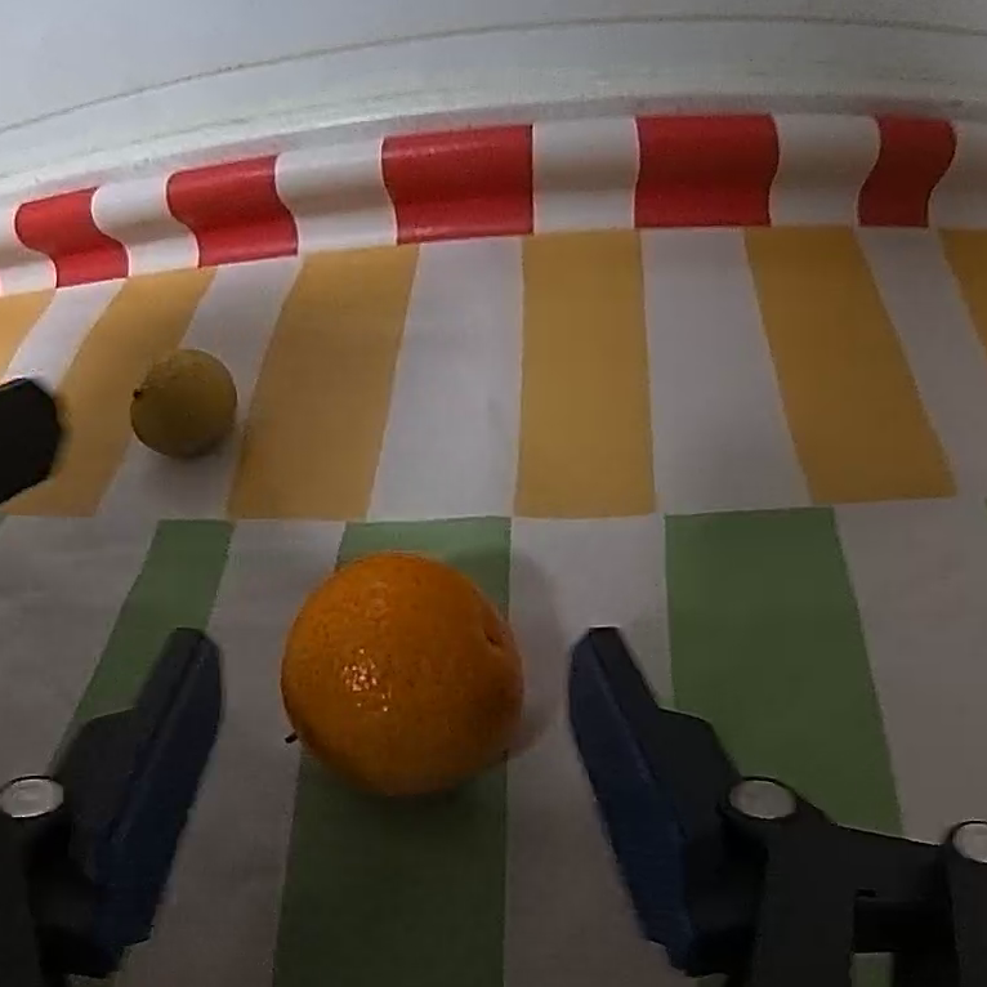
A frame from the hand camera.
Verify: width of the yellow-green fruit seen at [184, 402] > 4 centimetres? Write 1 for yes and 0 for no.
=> 0
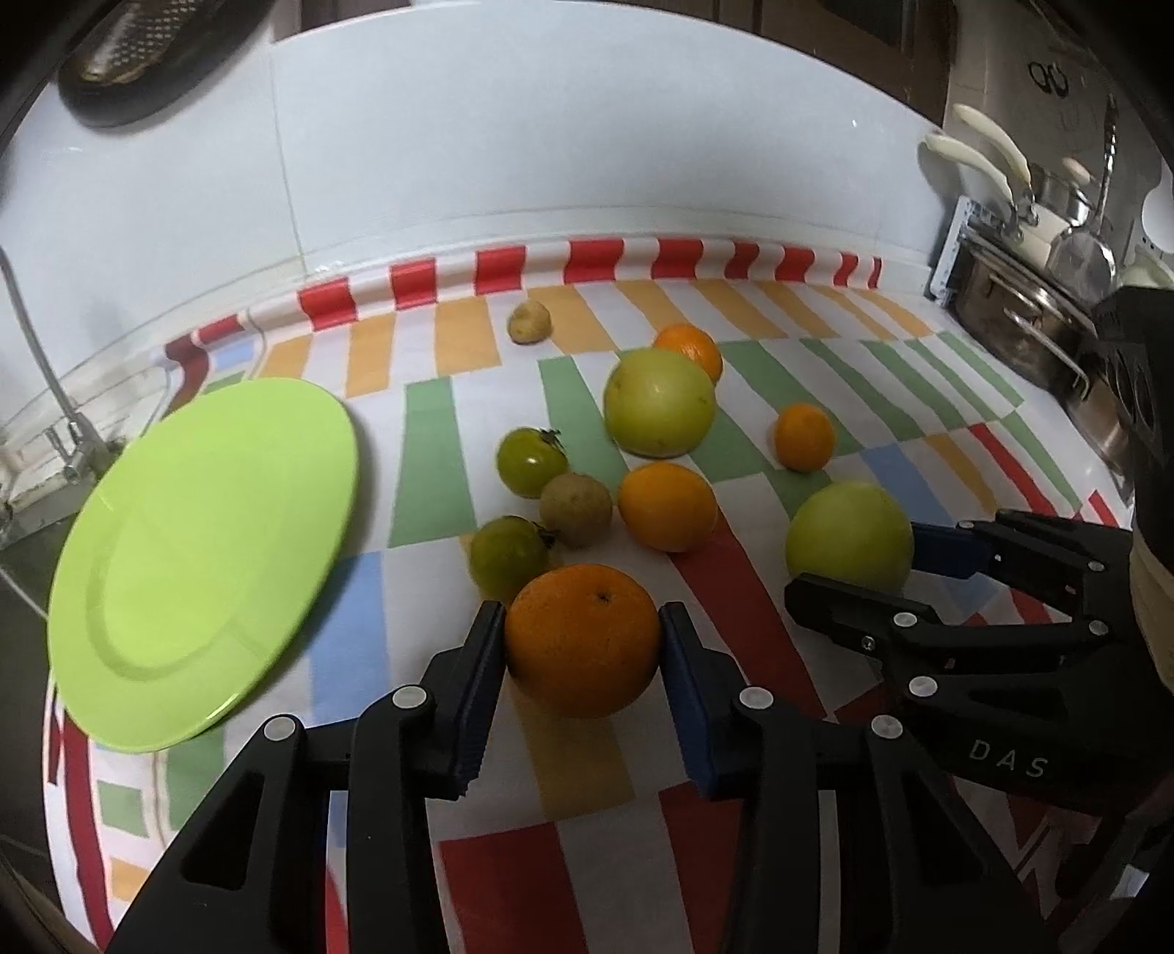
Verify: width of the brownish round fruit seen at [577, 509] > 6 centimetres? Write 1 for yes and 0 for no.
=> 0
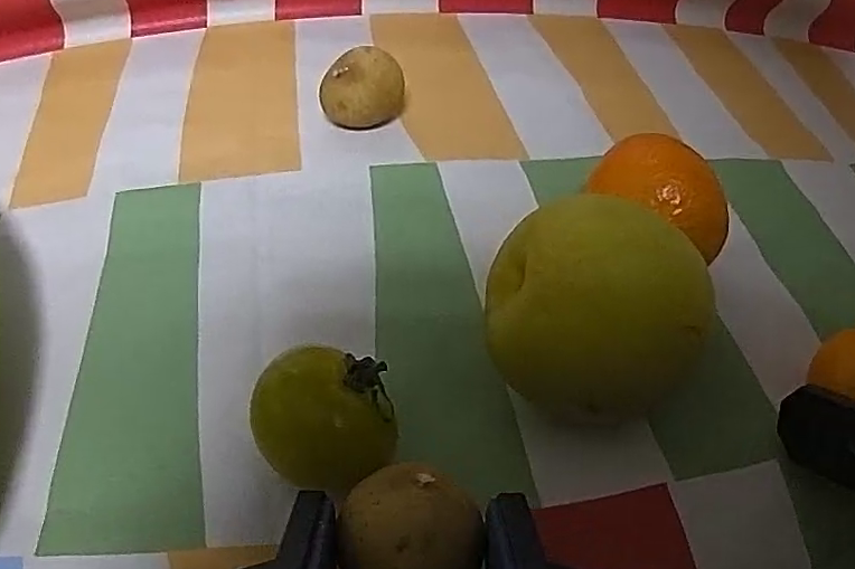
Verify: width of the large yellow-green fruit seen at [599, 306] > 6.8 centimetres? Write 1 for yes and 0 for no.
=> 0
